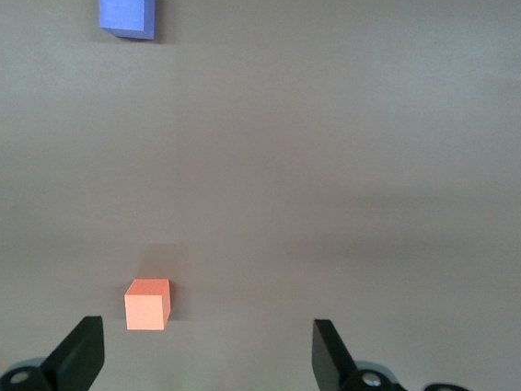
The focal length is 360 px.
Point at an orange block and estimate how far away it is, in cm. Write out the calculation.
Location: (147, 304)
Edge pixels: (148, 278), (148, 330)
Span in the image = 330 - 278 = 52 px
Physical span: about 8.6 cm
Distance from the camera = focal length * physical span / span in the image = 360 * 8.6 / 52 = 59.5 cm
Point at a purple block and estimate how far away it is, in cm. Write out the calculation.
Location: (127, 8)
Edge pixels: (98, 9), (156, 9)
Span in the image = 156 - 98 = 58 px
Physical span: about 7.9 cm
Distance from the camera = focal length * physical span / span in the image = 360 * 7.9 / 58 = 49.0 cm
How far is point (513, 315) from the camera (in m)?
0.635
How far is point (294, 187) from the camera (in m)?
0.582
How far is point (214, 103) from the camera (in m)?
0.552
